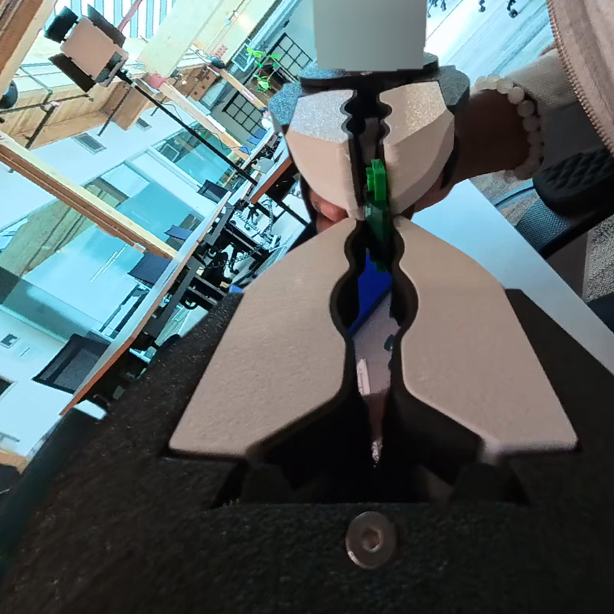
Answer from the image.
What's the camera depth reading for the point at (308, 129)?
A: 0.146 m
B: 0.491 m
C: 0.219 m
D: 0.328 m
A: 0.146 m

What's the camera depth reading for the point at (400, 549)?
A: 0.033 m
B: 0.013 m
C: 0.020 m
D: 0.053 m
D: 0.053 m

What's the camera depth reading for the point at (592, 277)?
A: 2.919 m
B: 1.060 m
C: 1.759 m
B: 1.060 m

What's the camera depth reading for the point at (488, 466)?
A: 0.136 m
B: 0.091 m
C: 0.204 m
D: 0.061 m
D: 0.061 m

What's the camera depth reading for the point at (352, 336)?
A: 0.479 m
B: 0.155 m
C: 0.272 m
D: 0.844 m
A: 0.479 m

